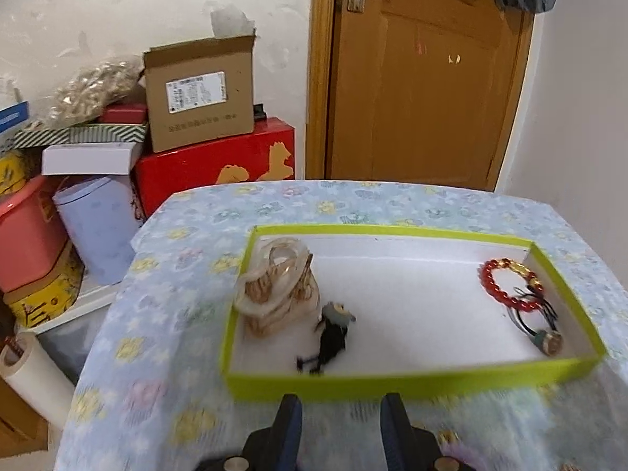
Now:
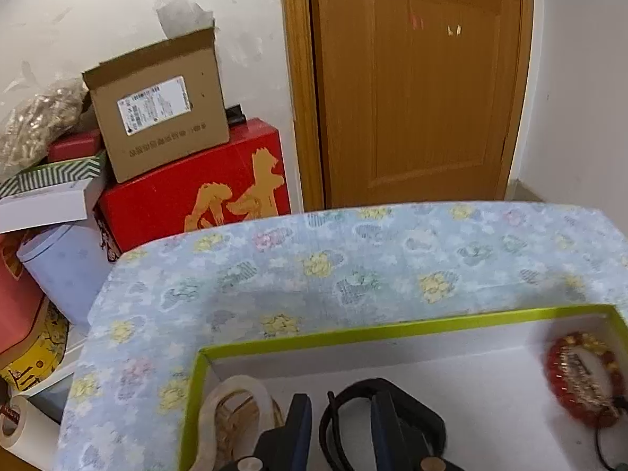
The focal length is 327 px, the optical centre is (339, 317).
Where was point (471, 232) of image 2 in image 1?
[437, 202]
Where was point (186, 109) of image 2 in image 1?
[222, 99]
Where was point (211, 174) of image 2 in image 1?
[233, 157]
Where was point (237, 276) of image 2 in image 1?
[270, 209]
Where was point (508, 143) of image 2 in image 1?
[495, 164]
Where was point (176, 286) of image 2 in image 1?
[223, 212]
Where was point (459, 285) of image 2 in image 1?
[422, 226]
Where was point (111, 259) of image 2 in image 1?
[137, 217]
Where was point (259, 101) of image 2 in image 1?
[279, 102]
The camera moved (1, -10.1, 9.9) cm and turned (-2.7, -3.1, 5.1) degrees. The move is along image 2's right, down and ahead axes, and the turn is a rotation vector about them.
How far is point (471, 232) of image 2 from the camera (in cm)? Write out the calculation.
Match in image 1: (437, 202)
Lens distortion: too large to triangulate
Estimated depth ≈ 28.0 cm
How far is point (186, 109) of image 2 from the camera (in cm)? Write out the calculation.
Match in image 1: (222, 99)
Lens distortion: too large to triangulate
Estimated depth ≈ 46.7 cm
